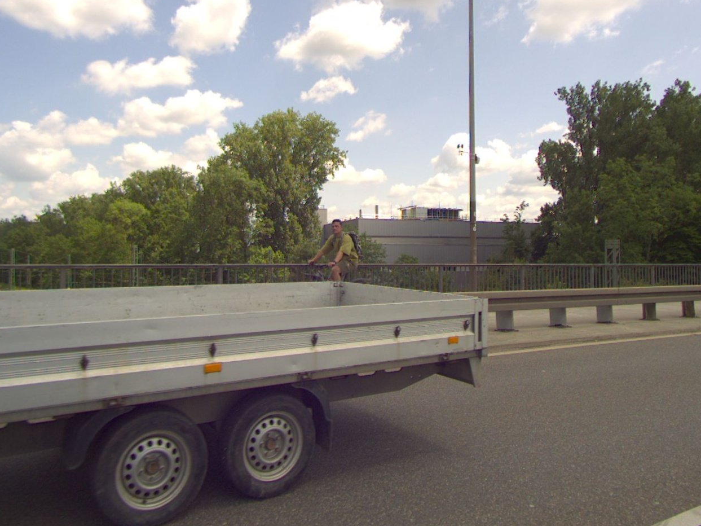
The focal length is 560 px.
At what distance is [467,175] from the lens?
1295 centimetres

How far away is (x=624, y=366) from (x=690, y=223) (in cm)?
5759

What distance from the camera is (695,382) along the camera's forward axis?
637 cm

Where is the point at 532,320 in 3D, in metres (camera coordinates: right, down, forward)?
(1.41, 0.43, 4.39)

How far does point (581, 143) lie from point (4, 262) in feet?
262

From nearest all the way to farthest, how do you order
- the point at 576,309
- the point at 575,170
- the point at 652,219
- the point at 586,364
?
the point at 586,364
the point at 576,309
the point at 652,219
the point at 575,170

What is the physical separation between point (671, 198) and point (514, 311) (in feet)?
202

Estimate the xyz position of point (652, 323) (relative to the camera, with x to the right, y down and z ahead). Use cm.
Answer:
(553, 105, 1047)

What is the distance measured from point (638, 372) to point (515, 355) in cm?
298

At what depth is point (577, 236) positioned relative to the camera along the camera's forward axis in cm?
5221

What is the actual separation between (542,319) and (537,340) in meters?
0.16

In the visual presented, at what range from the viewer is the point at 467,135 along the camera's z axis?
13.0 metres

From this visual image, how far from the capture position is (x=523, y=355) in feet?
14.8

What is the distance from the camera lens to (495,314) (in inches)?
165

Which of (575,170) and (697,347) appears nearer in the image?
(697,347)

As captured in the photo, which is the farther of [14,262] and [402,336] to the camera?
[14,262]

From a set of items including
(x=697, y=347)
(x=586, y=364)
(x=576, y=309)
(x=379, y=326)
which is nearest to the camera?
(x=379, y=326)

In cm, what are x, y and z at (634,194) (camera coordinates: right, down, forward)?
(2688, -625, 5369)

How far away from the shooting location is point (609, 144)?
75.5m

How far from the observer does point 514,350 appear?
4531 millimetres

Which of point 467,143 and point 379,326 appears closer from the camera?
point 379,326

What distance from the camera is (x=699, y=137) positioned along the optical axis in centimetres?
7416

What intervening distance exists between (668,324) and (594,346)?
304cm
